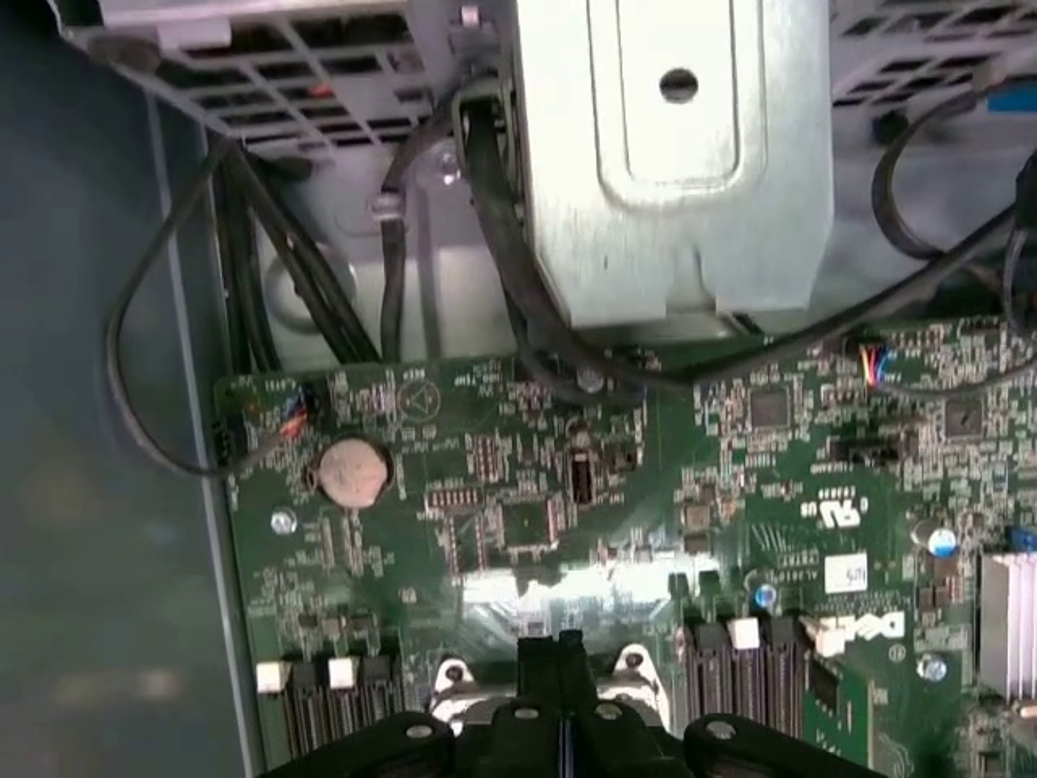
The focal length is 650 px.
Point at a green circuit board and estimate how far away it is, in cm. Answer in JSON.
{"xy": [624, 522], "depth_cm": 19.3}
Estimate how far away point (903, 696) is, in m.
0.200
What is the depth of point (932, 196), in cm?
19.5
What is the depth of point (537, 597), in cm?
19.6
